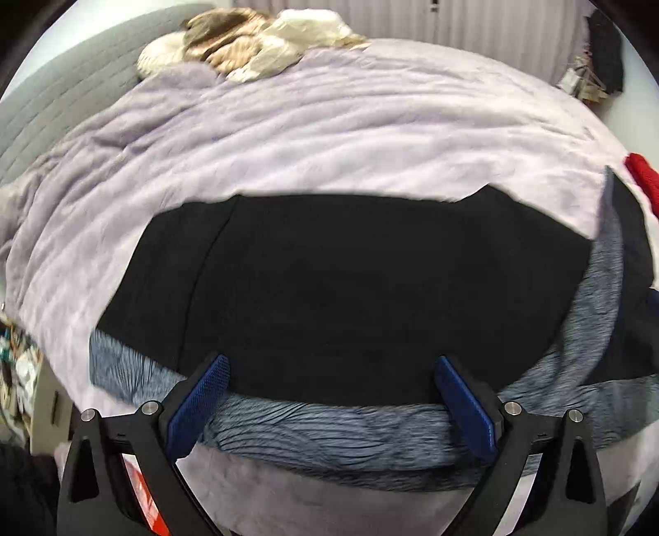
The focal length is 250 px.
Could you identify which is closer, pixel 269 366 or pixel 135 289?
pixel 269 366

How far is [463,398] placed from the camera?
7.6 cm

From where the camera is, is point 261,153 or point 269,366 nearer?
point 269,366

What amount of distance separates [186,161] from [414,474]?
34.3 cm

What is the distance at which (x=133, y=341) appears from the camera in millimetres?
121

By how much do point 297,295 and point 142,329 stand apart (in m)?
0.10

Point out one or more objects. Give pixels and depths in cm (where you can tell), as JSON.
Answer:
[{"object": "black pants", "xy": [330, 289]}, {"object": "bed", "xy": [330, 136], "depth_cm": 24.5}, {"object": "lilac blanket", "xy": [288, 124], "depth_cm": 25.7}]

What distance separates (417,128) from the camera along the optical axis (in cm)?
25.4

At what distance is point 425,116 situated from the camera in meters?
0.26

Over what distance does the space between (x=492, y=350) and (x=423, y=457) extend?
0.06 metres

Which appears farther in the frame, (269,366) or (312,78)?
(312,78)

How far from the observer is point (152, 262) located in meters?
0.15

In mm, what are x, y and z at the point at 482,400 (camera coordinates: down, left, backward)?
(41, -51, -67)

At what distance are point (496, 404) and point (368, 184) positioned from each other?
0.18 metres

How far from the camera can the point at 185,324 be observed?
0.407 ft

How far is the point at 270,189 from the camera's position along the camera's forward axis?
20.6cm

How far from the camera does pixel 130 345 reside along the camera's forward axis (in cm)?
12.0

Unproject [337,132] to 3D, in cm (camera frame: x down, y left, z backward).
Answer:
(-16.2, -0.8, -24.8)
